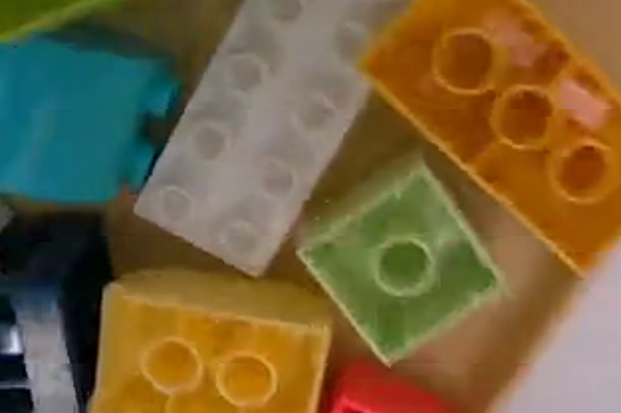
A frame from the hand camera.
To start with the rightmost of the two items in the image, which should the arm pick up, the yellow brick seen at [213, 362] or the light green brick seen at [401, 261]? The light green brick.
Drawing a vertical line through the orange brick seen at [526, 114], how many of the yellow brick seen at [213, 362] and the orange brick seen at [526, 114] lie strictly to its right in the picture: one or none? None.
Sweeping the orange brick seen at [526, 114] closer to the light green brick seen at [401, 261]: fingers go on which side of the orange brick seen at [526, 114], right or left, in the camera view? Right.
